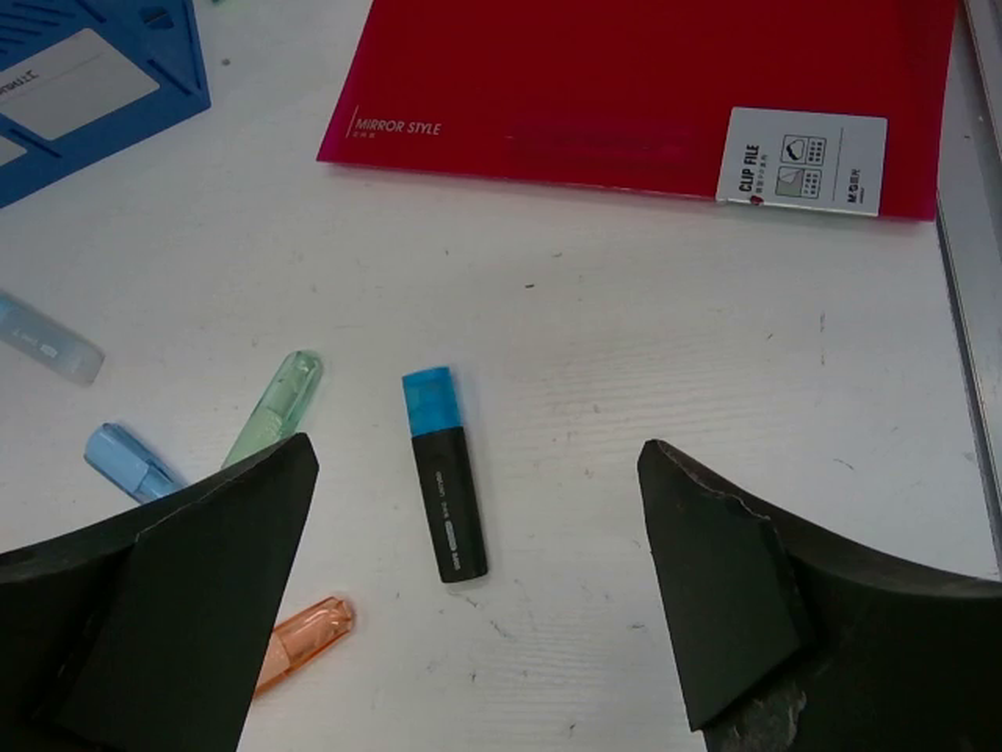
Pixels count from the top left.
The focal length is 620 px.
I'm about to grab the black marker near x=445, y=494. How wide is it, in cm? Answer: About 2.6 centimetres
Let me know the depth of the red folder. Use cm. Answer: About 32.2 centimetres
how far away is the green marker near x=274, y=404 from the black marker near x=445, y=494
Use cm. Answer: About 11.2 centimetres
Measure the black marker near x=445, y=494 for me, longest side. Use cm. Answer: About 10.4 centimetres
